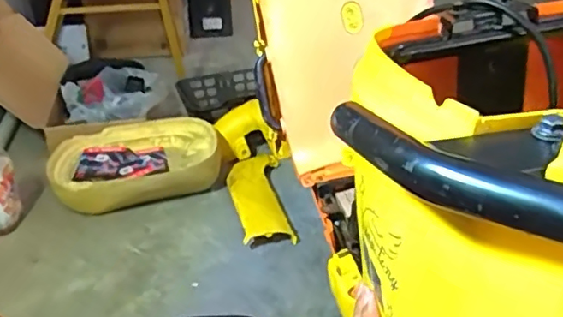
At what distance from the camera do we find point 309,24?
90.7cm

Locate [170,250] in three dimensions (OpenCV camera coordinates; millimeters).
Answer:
(-221, 184, 1145)

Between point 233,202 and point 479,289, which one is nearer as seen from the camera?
point 479,289

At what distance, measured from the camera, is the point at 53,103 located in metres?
1.61

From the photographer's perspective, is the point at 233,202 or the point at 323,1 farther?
the point at 233,202

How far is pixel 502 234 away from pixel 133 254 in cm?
101.2

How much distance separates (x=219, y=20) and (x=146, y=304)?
1.53 meters

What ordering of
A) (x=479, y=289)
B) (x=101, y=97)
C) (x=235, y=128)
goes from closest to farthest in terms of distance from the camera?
(x=479, y=289) → (x=235, y=128) → (x=101, y=97)

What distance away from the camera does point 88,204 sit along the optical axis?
122.6 cm

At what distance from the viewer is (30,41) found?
1.65 m

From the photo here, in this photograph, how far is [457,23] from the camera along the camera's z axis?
443mm

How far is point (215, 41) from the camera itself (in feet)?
7.72

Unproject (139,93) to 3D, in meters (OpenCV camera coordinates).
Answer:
(-0.402, -0.183, 1.616)

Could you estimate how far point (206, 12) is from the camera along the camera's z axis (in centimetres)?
228.8

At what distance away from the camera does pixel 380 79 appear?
12.81 inches

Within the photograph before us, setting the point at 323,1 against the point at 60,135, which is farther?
the point at 60,135

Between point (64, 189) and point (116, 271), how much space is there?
24.2 cm

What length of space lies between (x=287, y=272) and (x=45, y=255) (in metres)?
0.49

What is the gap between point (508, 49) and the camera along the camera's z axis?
1.508 ft

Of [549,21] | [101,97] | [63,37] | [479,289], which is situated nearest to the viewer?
[479,289]

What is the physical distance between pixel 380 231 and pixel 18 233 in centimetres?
107.2

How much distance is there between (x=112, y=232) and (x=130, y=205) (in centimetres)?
7.4

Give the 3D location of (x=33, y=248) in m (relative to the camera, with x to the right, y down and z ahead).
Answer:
(-0.497, 0.181, 1.168)
